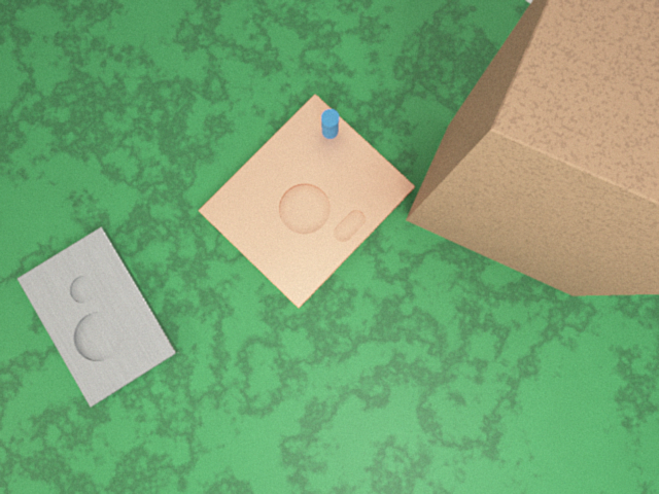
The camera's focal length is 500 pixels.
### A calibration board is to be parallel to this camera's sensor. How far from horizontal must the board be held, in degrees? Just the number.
6

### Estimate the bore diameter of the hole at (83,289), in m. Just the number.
0.02

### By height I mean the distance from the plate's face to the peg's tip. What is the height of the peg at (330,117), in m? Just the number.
0.03

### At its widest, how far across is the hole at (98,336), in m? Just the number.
0.04

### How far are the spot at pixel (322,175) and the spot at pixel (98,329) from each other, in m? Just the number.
0.23

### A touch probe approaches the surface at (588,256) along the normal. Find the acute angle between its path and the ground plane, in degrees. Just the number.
0

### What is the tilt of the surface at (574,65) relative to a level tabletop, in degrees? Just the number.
0

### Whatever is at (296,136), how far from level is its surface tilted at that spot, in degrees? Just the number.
0

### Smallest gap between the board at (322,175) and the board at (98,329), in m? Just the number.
0.08

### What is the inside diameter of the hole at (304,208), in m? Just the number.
0.04

